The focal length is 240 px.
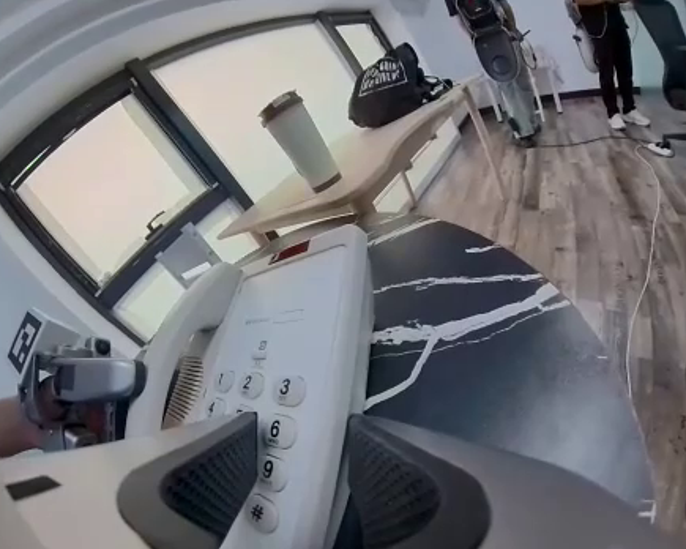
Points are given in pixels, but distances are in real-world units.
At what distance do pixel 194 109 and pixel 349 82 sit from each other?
1.474m

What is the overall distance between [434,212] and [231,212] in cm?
139.9

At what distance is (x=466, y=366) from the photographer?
120mm

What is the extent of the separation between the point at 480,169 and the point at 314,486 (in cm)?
239.5

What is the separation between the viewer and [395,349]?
5.95 inches

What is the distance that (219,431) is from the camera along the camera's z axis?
6.8 centimetres

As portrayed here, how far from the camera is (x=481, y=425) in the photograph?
0.094 meters

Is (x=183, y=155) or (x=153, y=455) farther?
(x=183, y=155)

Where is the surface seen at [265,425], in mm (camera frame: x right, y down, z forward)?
(-34, 70, 94)

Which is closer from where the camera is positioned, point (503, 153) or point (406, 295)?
point (406, 295)

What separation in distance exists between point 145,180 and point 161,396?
4.475 ft

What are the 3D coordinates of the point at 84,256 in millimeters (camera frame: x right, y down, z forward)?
(-1233, -132, 765)

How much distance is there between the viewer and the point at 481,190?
165.8 centimetres

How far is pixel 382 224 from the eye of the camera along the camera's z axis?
29.4 centimetres

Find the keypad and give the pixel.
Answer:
[272, 436]

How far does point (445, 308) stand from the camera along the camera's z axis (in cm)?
15.7

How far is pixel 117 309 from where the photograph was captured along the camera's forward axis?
83.8 centimetres
